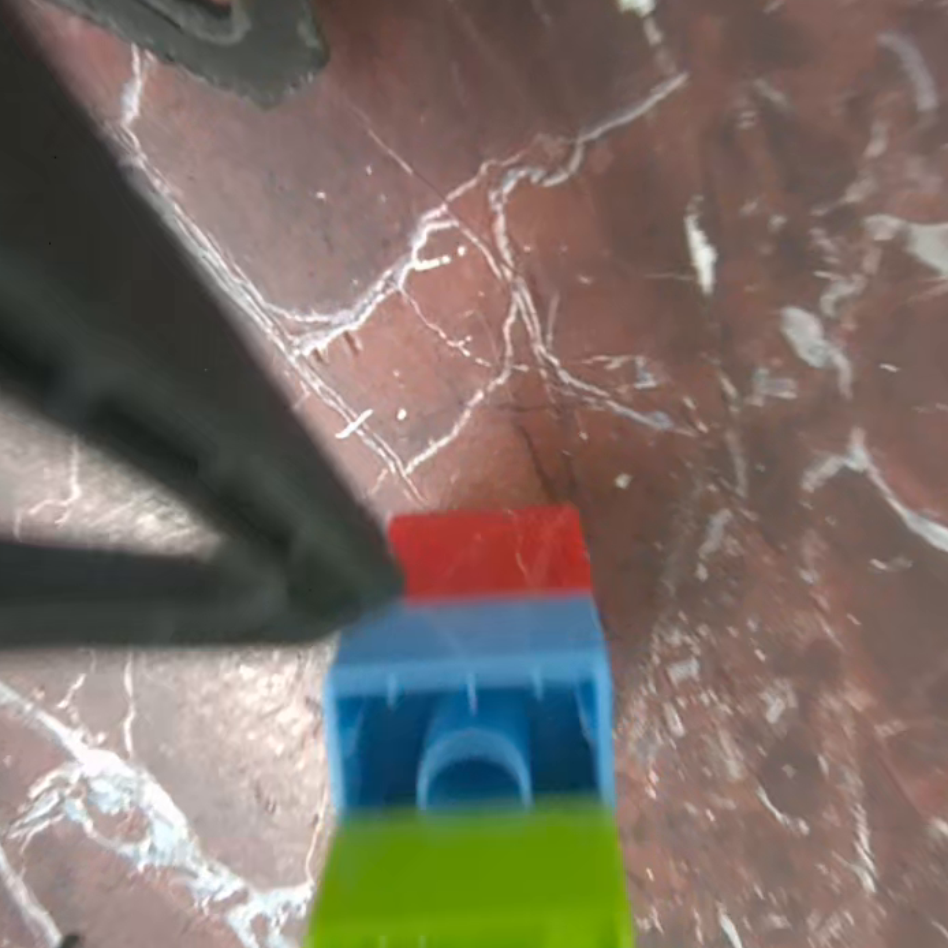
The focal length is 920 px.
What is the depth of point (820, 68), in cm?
18.2
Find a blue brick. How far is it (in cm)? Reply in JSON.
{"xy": [473, 689], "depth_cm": 10.5}
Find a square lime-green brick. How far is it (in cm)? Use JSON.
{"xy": [473, 911], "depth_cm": 9.1}
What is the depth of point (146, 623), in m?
0.081
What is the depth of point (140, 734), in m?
0.211
